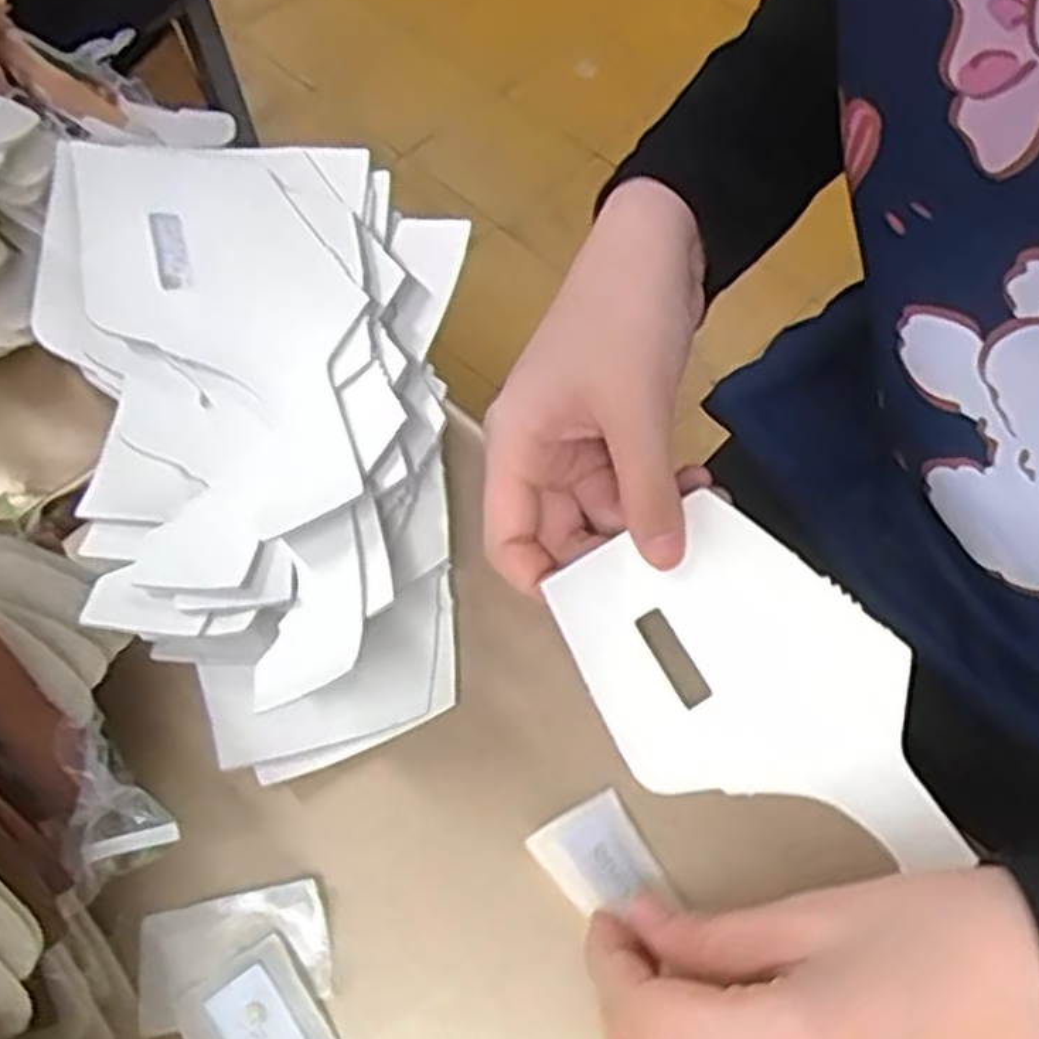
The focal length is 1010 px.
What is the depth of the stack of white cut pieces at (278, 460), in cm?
36.2
